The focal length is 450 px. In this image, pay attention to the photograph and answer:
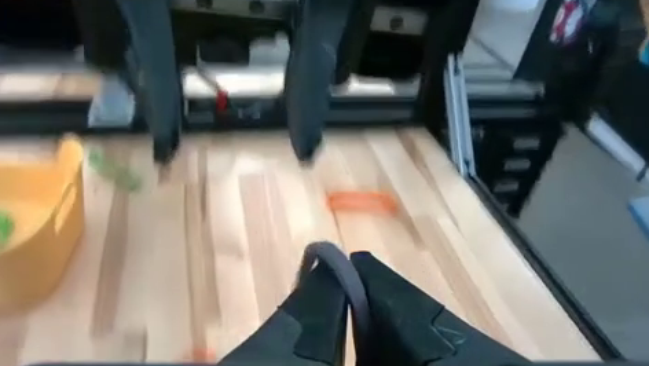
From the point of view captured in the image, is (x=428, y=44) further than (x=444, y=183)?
No

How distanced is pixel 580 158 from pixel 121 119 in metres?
2.430

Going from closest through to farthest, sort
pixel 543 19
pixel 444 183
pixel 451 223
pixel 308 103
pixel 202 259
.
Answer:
pixel 308 103 < pixel 202 259 < pixel 451 223 < pixel 444 183 < pixel 543 19

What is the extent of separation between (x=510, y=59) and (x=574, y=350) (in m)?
3.189

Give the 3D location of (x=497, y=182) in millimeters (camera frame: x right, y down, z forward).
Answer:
(279, -1, 734)

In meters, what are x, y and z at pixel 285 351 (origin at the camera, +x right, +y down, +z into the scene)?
(-0.005, 0.023, 0.060)

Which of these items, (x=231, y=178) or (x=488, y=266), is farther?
(x=231, y=178)

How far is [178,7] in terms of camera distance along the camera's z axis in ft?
0.545

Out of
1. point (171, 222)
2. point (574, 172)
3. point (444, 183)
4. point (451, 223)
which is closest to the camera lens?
point (171, 222)

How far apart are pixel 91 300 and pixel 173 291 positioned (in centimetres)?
6.5

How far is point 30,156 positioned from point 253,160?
249 millimetres

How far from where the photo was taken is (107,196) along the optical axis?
45.1 cm

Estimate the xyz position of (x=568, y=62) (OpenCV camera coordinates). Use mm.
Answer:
(356, -176, 665)

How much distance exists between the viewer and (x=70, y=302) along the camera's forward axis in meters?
0.348

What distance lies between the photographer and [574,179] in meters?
2.201

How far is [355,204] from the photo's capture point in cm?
49.1

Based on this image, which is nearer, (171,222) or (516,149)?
(171,222)

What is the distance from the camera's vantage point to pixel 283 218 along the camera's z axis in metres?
0.461

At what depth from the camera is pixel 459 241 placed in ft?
1.529

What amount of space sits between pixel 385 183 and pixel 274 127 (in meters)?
0.166

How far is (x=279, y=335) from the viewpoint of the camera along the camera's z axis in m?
0.064

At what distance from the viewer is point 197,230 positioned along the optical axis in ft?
1.410

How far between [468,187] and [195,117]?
1.141 ft
